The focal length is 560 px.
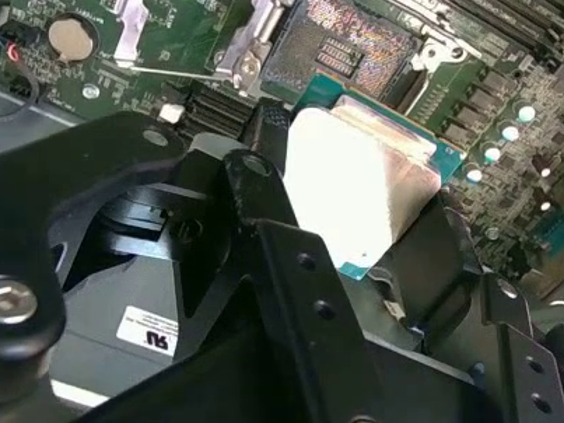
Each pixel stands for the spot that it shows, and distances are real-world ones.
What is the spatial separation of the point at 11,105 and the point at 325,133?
0.200m

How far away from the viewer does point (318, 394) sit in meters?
0.064

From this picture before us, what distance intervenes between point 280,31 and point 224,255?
0.567 feet

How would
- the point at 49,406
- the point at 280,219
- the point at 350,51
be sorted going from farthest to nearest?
the point at 350,51, the point at 280,219, the point at 49,406

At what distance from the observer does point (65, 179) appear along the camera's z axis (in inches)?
3.27

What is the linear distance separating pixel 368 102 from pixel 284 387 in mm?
83

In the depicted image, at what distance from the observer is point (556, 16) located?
0.236 meters

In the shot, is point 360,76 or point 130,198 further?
point 360,76

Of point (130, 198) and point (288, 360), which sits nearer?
point (288, 360)

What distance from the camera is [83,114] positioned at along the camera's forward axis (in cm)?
28.7

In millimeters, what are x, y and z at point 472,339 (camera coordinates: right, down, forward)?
(37, 25, 105)

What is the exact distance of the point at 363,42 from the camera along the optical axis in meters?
0.250

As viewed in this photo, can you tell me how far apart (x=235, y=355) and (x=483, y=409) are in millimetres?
41

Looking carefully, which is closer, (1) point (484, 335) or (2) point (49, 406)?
(2) point (49, 406)

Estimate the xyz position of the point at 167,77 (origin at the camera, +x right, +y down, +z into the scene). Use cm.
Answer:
(-5.5, -6.5, 27.1)

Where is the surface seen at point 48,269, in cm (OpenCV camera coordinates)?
(-2.8, 0.7, 6.8)

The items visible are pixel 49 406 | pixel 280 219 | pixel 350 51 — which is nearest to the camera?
pixel 49 406

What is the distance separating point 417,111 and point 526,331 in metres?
0.181

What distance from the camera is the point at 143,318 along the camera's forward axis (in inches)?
8.62

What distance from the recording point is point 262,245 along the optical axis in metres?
0.086

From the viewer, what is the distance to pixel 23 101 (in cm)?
27.8

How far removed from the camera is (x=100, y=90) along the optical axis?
27.8cm

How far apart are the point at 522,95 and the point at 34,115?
238 mm
